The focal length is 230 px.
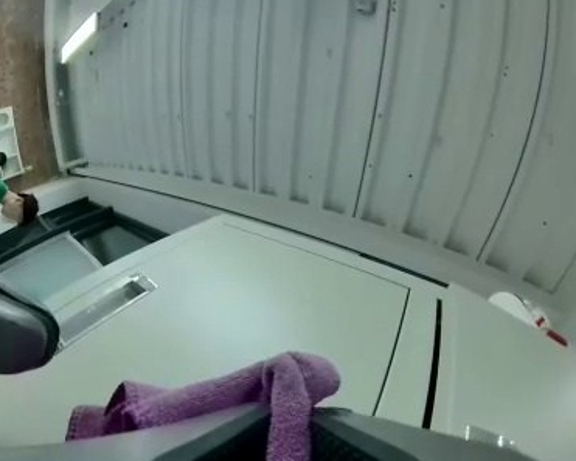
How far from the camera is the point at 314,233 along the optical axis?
4.090ft

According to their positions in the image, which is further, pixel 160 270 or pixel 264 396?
pixel 160 270

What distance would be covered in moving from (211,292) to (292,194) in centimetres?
134.9

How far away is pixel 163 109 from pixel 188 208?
0.970 m

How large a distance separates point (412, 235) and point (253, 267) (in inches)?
47.18

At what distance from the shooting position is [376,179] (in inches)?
48.12

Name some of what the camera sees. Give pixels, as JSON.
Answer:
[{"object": "cloth", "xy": [197, 396]}]

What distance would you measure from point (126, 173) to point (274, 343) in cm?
288.2

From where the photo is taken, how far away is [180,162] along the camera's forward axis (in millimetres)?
1937

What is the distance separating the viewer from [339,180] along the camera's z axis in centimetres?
133.2

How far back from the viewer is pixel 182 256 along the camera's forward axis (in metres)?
0.253

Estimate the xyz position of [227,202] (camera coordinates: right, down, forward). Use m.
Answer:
(-0.400, -0.192, 1.564)

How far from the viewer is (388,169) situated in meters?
1.175

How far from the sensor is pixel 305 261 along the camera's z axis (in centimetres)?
25.8

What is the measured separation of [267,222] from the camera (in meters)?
1.361

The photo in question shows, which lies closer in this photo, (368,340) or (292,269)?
(368,340)

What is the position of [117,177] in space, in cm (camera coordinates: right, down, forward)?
(-183.0, -65.2, 227.8)

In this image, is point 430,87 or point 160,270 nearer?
point 160,270
